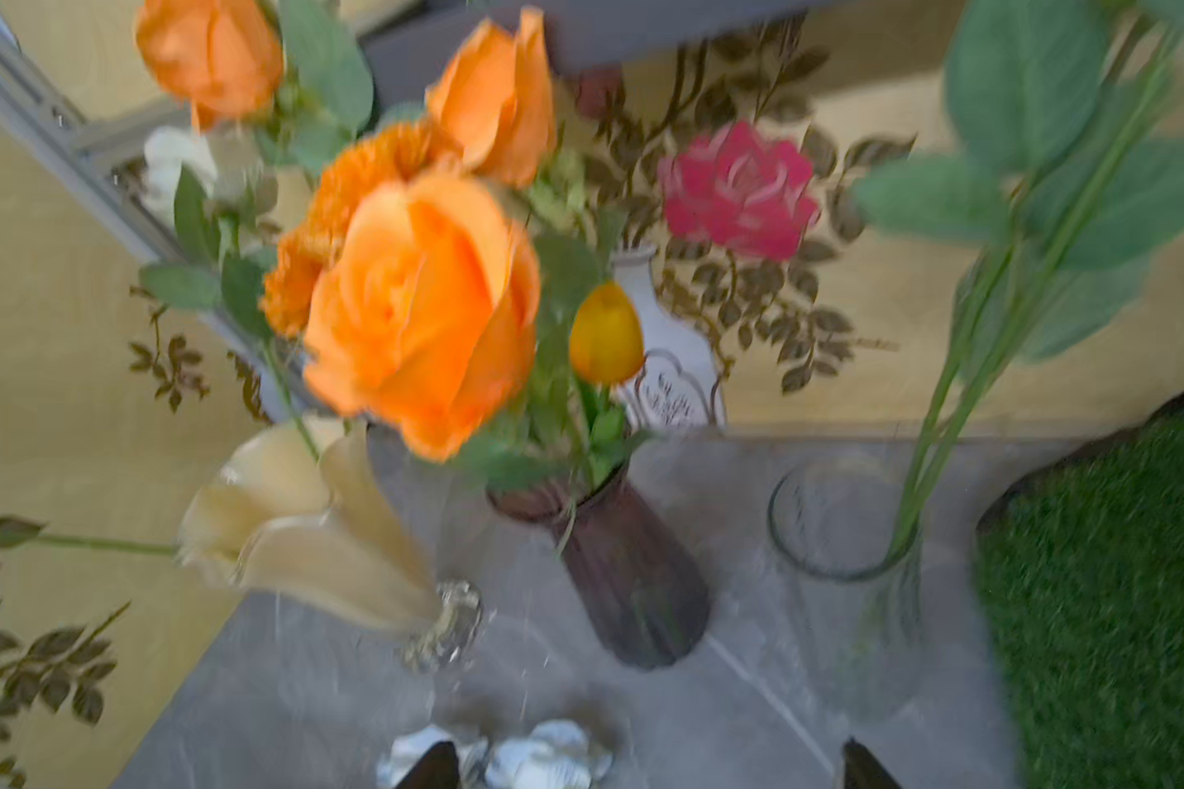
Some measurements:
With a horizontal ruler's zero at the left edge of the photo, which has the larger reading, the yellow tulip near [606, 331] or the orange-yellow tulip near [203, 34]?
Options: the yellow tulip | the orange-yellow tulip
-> the yellow tulip
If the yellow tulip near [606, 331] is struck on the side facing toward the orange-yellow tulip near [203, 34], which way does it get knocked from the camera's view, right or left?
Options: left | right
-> right
